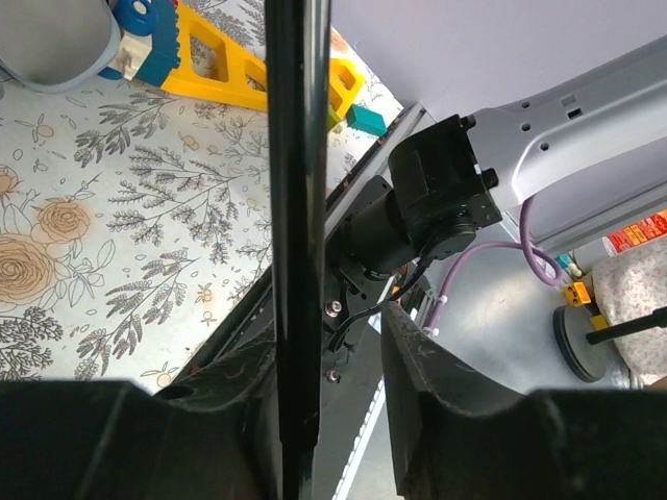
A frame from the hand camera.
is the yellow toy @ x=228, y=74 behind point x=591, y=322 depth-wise no
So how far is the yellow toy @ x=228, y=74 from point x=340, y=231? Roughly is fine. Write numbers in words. seven inches
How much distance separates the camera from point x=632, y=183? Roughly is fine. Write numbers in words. twenty-four inches
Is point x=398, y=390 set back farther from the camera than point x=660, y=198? no
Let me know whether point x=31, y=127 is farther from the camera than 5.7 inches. yes
